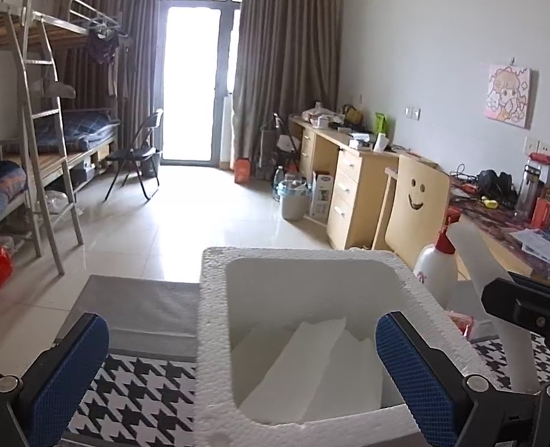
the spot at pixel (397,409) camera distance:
13 cm
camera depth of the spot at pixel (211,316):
18 cm
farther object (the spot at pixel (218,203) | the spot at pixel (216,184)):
The spot at pixel (216,184)
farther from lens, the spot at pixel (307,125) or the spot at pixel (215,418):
The spot at pixel (307,125)
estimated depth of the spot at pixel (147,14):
286 cm
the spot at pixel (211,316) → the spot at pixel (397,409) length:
12 cm
